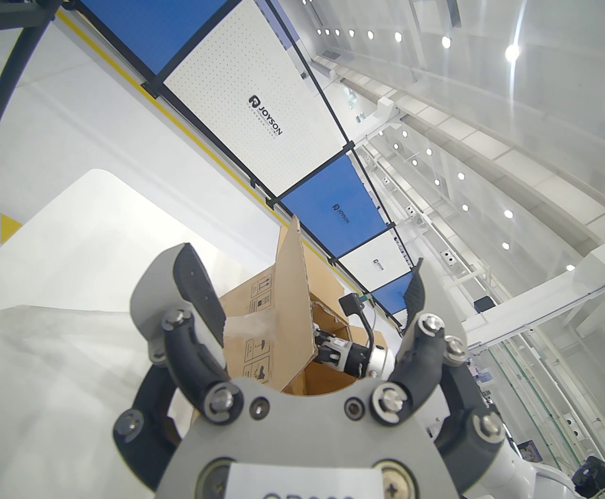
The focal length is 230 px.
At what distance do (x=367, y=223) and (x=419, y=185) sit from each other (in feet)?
26.82

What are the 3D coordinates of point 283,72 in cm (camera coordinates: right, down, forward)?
(-20.8, -148.4, 182.7)

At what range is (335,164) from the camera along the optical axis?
247.9 centimetres

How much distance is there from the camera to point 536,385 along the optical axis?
6647 mm

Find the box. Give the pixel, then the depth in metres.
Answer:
(288, 302), 0.314 metres

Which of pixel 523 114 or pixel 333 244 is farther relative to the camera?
pixel 523 114

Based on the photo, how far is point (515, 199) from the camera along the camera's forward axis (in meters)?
6.92

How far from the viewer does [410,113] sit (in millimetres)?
9126

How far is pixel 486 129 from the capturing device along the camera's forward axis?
722.8 cm

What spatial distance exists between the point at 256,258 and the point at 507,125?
29.400 feet

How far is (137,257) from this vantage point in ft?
1.23

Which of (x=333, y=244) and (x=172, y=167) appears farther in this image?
(x=333, y=244)

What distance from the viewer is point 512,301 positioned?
556.8 cm

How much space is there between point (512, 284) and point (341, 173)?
8313 mm

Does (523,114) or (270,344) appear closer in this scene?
(270,344)

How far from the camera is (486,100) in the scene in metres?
6.70

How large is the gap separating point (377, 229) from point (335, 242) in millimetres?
640

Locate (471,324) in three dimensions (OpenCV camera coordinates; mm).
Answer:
(4362, 2013, 5857)
